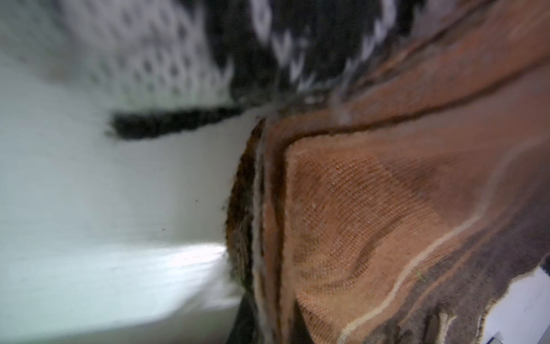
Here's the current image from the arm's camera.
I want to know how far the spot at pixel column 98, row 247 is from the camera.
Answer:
83 mm
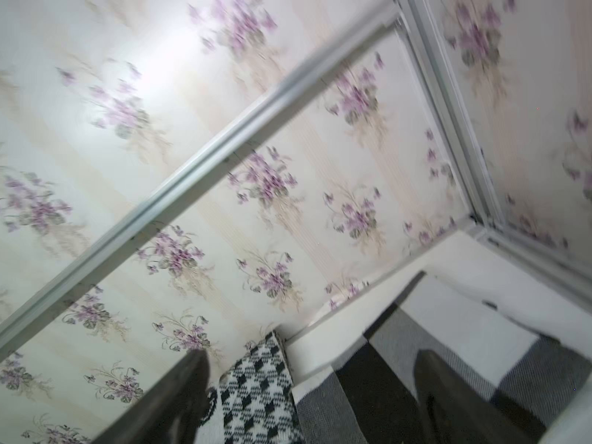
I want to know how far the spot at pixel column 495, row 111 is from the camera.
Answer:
350 mm
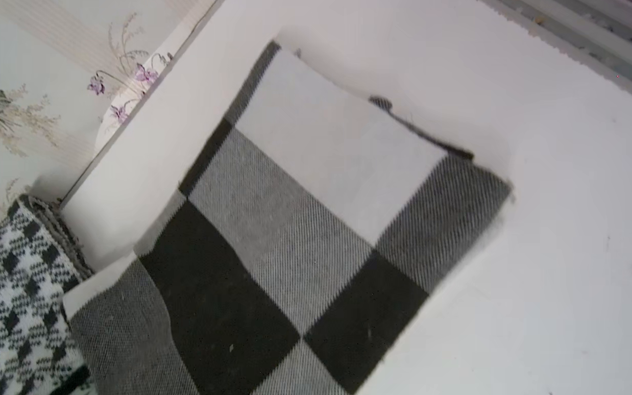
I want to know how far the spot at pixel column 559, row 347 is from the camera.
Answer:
206 mm
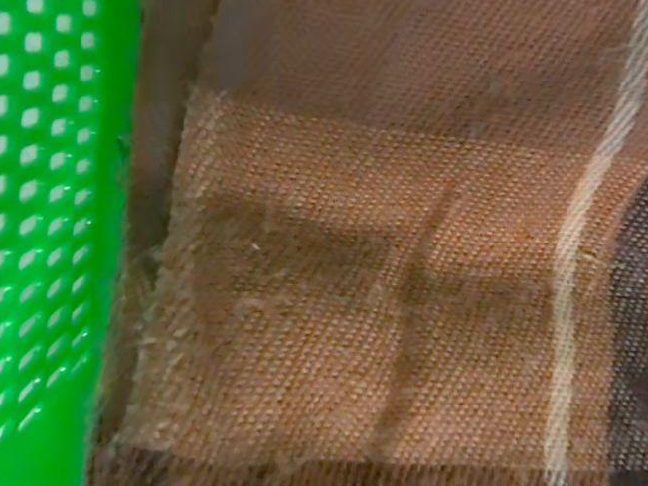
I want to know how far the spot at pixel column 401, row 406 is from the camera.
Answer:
159 mm
